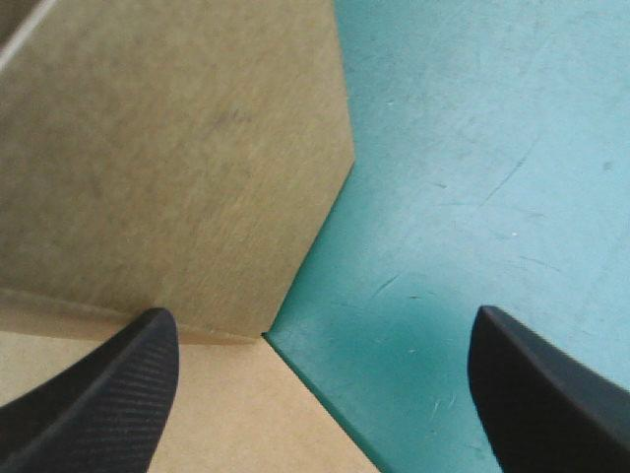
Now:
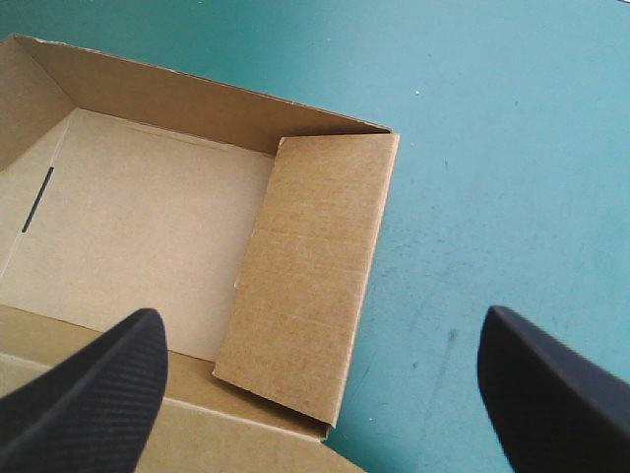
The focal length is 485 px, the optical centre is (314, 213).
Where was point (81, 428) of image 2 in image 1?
on the gripper
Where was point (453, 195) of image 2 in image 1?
out of view
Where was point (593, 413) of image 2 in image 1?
on the gripper
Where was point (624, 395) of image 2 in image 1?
on the gripper
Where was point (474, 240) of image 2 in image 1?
out of view
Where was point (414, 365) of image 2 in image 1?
[607, 165]
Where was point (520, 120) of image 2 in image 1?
out of view
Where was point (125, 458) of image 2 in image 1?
on the gripper
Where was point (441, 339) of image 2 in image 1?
out of view
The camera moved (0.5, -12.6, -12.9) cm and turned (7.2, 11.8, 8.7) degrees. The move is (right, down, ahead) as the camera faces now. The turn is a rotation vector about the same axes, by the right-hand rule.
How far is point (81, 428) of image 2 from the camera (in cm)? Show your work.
In image 1: it moves with the camera, so can't triangulate
Depth by eye ~ 8.2 cm
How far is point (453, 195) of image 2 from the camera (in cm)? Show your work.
In image 1: out of view, so can't triangulate
Depth by eye ~ 41.5 cm
